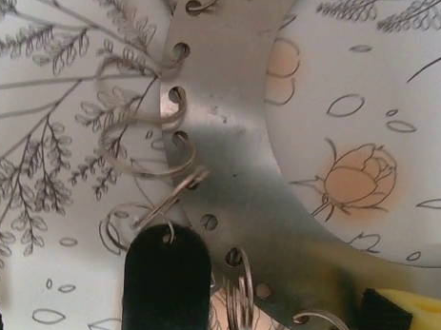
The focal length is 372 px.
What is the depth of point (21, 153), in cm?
10.0
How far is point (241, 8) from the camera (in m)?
0.097
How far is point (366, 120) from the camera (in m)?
0.096
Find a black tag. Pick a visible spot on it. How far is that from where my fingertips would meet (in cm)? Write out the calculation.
Where the fingertips would meet: at (179, 308), depth ≈ 9.4 cm
Black tag: at (166, 311), depth ≈ 9.5 cm
Forward = object depth - fingertip depth = 9.5 - 9.4 = 0.1 cm
Right of the fingertips ≈ -0.3 cm
Down from the fingertips ≈ 0.1 cm
Straight-line distance = √(forward² + right² + down²) = √(0.1² + (-0.3)² + 0.1²) = 0.3 cm
